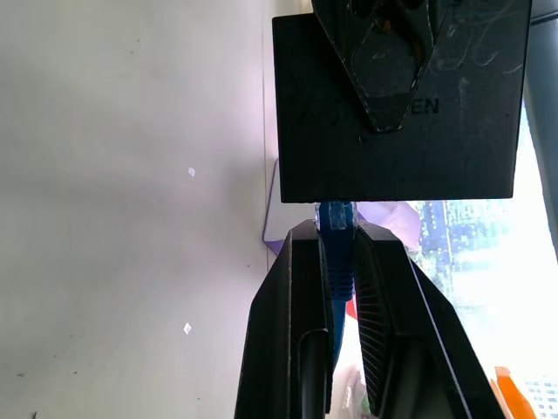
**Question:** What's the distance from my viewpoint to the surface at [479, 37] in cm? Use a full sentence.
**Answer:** The surface at [479, 37] is at a depth of 6.8 cm.

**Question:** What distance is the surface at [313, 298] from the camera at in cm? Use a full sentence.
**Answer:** The surface at [313, 298] has a depth from the camera of 6.6 cm.

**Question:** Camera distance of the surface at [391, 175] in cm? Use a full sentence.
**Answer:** The photo places the surface at [391, 175] at a depth of 7.5 cm.

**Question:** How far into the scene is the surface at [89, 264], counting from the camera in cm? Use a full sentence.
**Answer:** The range from the camera to the surface at [89, 264] is 14.5 cm.

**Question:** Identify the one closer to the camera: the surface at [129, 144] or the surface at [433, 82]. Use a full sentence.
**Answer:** Of the surface at [129, 144] and the surface at [433, 82], nearest the camera position is the surface at [433, 82].

